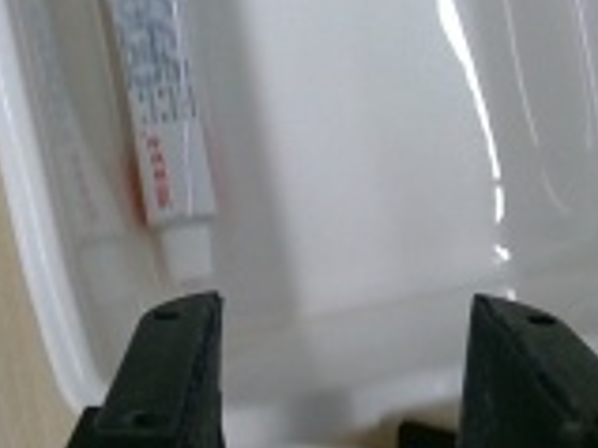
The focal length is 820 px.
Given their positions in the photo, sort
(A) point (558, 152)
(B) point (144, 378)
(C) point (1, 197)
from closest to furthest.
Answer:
1. (B) point (144, 378)
2. (C) point (1, 197)
3. (A) point (558, 152)

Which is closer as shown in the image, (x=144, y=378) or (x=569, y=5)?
(x=144, y=378)

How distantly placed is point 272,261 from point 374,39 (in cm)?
8.0

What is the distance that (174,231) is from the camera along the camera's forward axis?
263 millimetres

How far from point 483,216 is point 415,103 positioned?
4.4 cm

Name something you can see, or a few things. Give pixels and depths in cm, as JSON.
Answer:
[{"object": "tube", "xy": [152, 54], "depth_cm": 26.4}]

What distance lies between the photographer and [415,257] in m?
0.273

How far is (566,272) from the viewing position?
0.901ft

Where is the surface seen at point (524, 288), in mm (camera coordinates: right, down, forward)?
(74, 22, 273)

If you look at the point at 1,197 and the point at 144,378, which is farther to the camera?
the point at 1,197

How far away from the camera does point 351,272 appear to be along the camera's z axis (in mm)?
270

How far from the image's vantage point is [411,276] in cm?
27.3

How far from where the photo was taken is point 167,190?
0.259 metres

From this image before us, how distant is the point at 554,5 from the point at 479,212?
7.3 cm

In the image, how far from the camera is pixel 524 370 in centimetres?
8.5

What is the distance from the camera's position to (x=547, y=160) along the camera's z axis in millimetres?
281

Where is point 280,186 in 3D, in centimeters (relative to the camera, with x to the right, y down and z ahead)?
(-0.6, -1.2, 27.0)

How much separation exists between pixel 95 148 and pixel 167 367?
19.2 cm
